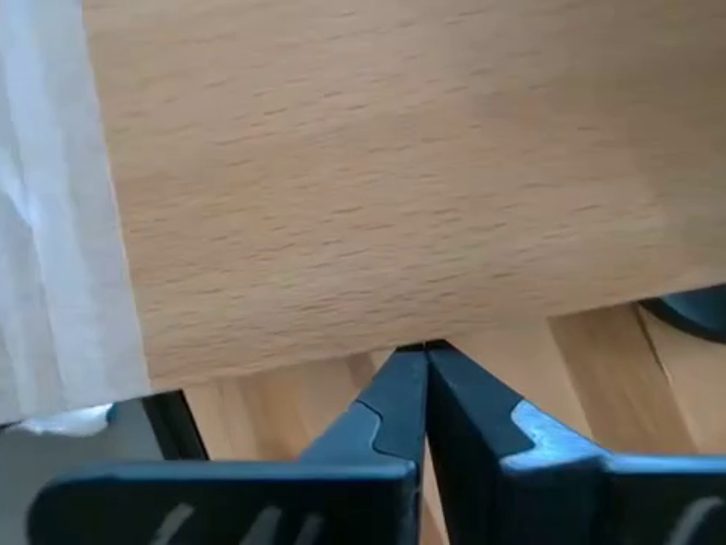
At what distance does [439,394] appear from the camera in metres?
0.084

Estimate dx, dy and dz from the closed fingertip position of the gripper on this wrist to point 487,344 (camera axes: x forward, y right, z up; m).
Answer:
(0.128, 0.047, -0.016)

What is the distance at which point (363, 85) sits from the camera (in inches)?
3.93

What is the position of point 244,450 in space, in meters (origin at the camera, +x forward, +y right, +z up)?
(0.242, -0.059, -0.088)

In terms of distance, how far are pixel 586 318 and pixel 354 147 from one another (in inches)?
7.08

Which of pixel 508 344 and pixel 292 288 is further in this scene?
pixel 508 344

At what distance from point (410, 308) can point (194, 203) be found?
0.049 m

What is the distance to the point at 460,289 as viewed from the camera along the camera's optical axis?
0.098 meters

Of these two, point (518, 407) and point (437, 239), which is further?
point (437, 239)

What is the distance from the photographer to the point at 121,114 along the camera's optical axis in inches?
4.05

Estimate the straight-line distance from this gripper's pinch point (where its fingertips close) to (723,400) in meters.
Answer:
0.205

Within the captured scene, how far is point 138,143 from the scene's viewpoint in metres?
0.103

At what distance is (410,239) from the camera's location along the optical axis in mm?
99

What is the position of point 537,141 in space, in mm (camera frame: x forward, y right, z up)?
(98, 36, 27)

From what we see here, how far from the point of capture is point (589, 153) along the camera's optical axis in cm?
9.7

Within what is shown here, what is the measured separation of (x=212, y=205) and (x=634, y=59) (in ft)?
0.300

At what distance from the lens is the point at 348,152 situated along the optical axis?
10.0cm

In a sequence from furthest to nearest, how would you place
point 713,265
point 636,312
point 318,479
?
point 636,312, point 713,265, point 318,479

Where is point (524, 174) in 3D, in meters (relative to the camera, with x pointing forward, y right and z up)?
(0.098, 0.033, 0.020)

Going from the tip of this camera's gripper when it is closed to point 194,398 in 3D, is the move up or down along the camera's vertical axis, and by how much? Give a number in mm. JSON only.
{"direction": "down", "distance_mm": 44}

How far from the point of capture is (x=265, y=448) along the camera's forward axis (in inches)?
9.52

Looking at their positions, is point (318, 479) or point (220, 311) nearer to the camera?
point (318, 479)

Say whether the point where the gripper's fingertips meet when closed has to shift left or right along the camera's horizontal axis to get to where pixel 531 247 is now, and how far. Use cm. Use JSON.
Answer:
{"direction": "right", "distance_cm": 2.0}

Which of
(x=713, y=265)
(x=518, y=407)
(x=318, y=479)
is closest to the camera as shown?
(x=318, y=479)

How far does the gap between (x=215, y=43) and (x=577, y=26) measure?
75mm

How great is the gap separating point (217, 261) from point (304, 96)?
3.8 centimetres

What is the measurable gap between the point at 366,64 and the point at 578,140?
1.80 inches
